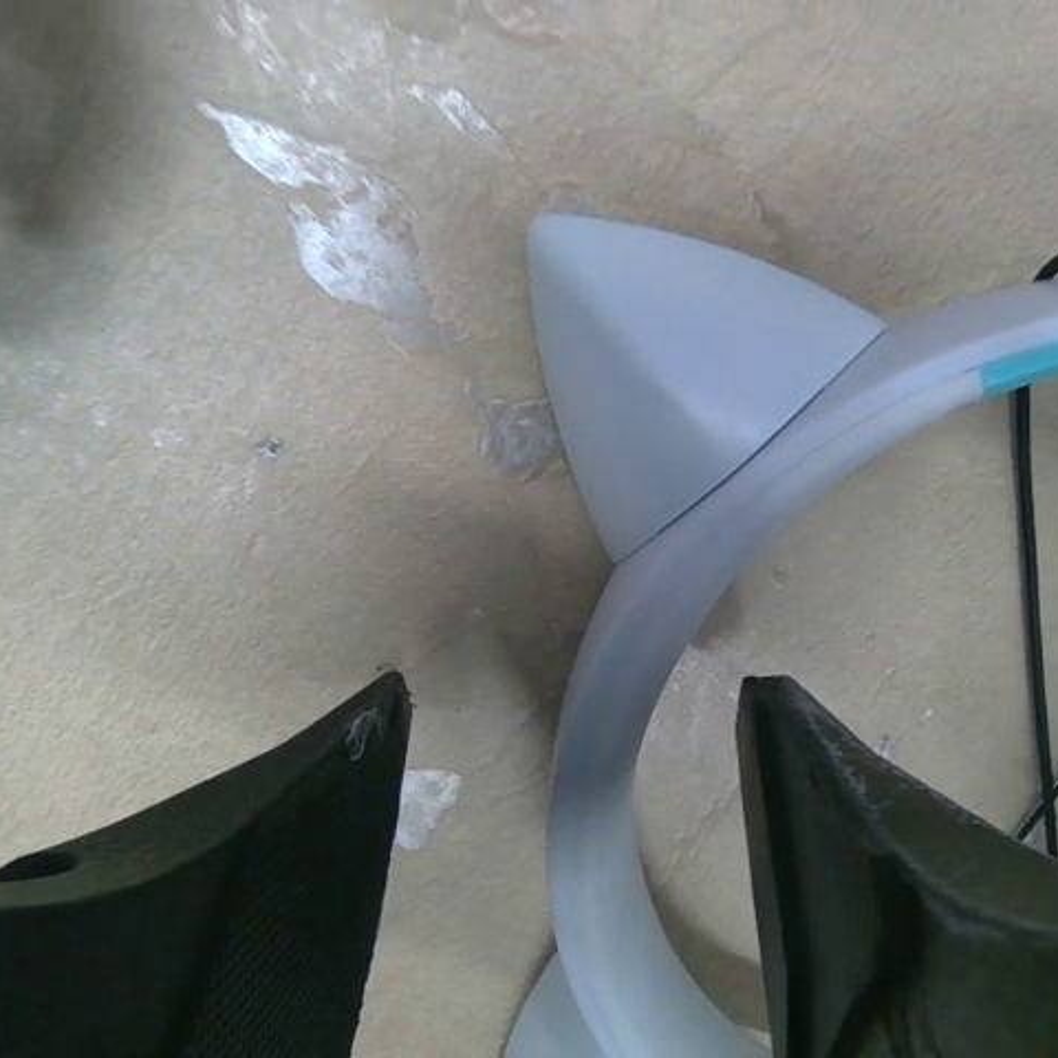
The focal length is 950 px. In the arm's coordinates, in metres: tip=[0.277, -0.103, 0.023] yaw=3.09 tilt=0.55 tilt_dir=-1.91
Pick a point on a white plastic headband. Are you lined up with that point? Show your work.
White plastic headband: pixel (620, 1003)
Where the gripper would land: (595, 698)
Offset right in the picture ≈ 0.003 m
Offset up in the picture ≈ -0.058 m
Picture right, in the arm's axes = (cos(yaw), sin(yaw)) = (cos(3.09), sin(3.09)) = (-0.999, 0.052)
Picture up, in the arm's axes = (-sin(yaw), cos(yaw)) = (-0.052, -0.999)
Move = offset right * picture right + offset up * picture up = 0.003 * (-0.999, 0.052) + (-0.058) * (-0.052, -0.999) = (0.000, 0.058) m
Goal = tip + move = (0.277, -0.103) + (0.000, 0.058) = (0.277, -0.045) m
Distance to move = sqrt(0.000^2 + 0.058^2) = 0.058 m
Lined up (within 0.02 m)? 0.058 >= 0.02, so no
